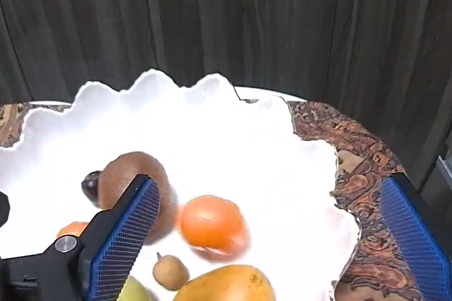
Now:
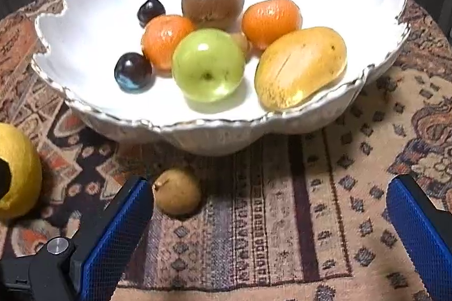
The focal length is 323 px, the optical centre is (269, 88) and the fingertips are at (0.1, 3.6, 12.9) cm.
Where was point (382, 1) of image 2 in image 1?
[331, 229]
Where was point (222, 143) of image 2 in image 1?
out of view
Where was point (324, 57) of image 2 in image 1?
out of view
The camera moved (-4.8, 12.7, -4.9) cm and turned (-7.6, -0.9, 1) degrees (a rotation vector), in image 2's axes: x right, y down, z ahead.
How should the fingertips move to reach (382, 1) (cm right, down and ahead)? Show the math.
In image 1: (331, 229)
Lens distortion: too large to triangulate
Depth by eye ≈ 22.8 cm
Right of the camera ≈ 8.6 cm
Down from the camera ≈ -6.6 cm
From the fingertips = (right, down, depth) − fingertips = (8.6, -6.6, 22.8) − (0.1, 3.6, 12.9) = (8.5, -10.2, 9.9) cm
Between the fingers? no
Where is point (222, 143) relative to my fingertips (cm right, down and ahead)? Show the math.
In image 1: out of view, so can't triangulate
Depth by eye ≈ 14.2 cm
Right of the camera = (x − centre x) × depth / focal length = (222 − 269) × 14.2 / 323 = -2.1 cm
Down from the camera = (y − centre y) × depth / focal length = (143 − 88) × 14.2 / 323 = 2.4 cm
From the fingertips = (right, down, depth) − fingertips = (-2.1, 2.4, 14.2) − (0.1, 3.6, 12.9) = (-2.2, -1.2, 1.3) cm
Between the fingers? no
